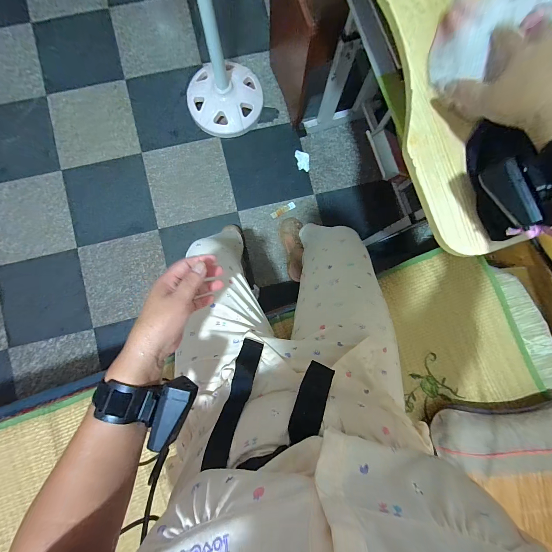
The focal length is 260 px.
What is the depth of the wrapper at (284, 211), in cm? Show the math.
Edge pixels: (271, 216), (294, 203)
Physical size ≈ 10.3 cm
Apparent size = sqrt((294 - 271)^2 + (216 - 203)^2) = 26 px
Distance = focal length * physical size / apparent size = 260 * 10.3 / 26 = 103.0 cm
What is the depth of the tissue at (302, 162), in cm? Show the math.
Edge pixels: (301, 151), (301, 170)
Physical size ≈ 7.5 cm
Apparent size = 170 - 151 = 19 px
Distance = focal length * physical size / apparent size = 260 * 7.5 / 19 = 102.6 cm
